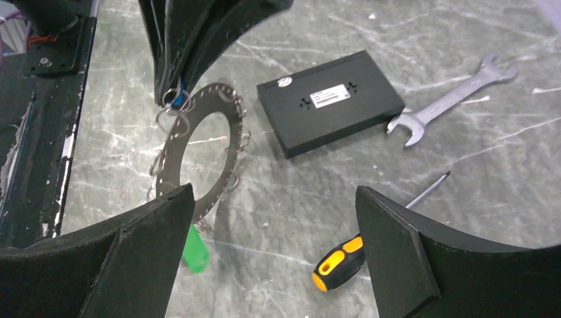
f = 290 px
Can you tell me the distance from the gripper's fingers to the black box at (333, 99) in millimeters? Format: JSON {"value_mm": 232}
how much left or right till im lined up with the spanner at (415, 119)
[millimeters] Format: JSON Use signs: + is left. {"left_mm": -169}
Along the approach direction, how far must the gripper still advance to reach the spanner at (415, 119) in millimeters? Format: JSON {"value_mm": 187}
